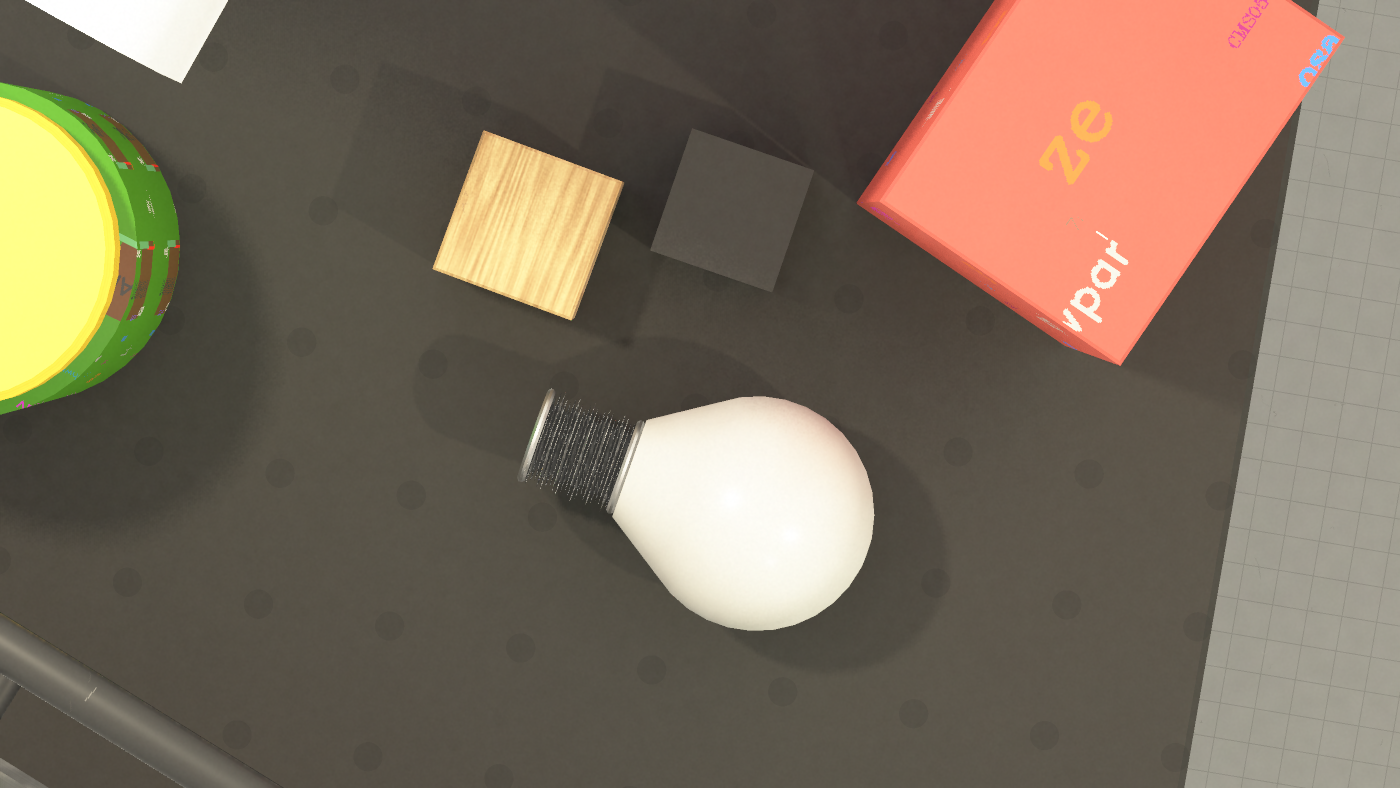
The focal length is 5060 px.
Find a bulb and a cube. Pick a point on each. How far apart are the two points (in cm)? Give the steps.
Bulb: pixel (723, 501), depth ~ 125.3 cm
Cube: pixel (732, 210), depth ~ 127.5 cm
Gap across the image ~ 7.3 cm
Depth gap = 127.5 - 125.3 = 2.2 cm
Distance = sqrt(gap across the image**2 + depth gap**2) = sqrt(7.3**2 + 2.2**2) = 7.6 cm
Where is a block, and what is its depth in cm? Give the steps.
Position in the image: (528, 225)
Edge pixels: (458, 200), (598, 251)
Apparent size = sqrt((598 - 458)**2 + (251 - 200)**2) = 149 px
True size ~ 3.7 cm
Depth = focal length * true size / apparent size = 5060 * 3.7 / 149 = 125.7 cm
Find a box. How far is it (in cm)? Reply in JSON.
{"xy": [1095, 150], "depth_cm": 113.1}
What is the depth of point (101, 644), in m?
1.312
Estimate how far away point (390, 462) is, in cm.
131.0
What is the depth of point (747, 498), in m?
1.252
